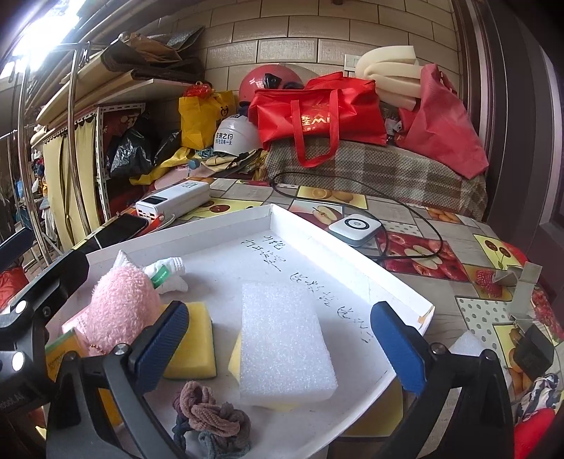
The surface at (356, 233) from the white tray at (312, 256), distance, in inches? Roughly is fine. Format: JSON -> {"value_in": 4}
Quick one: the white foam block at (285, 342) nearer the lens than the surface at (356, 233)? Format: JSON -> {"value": true}
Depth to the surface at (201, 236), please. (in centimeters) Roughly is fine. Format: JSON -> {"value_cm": 26}
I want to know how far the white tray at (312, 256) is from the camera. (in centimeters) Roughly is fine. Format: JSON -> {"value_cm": 26}
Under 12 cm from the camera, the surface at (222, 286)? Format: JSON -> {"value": false}
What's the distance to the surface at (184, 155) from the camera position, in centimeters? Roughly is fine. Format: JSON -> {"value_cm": 73}
